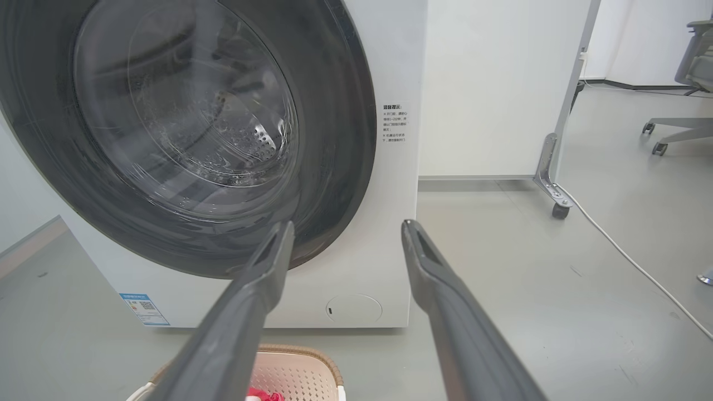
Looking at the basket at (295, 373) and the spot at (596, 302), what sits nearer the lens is the basket at (295, 373).
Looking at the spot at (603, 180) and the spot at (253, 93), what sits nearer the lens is the spot at (253, 93).
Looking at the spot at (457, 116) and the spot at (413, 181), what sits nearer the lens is the spot at (413, 181).
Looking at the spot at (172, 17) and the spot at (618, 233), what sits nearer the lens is the spot at (172, 17).
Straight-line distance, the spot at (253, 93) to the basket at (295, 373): 443 mm.
